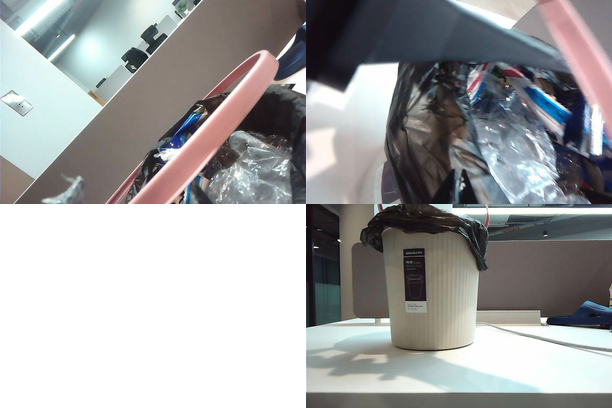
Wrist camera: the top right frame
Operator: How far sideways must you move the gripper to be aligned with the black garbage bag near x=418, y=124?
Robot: left 29 millimeters
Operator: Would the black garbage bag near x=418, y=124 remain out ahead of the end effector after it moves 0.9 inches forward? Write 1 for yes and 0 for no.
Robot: 1
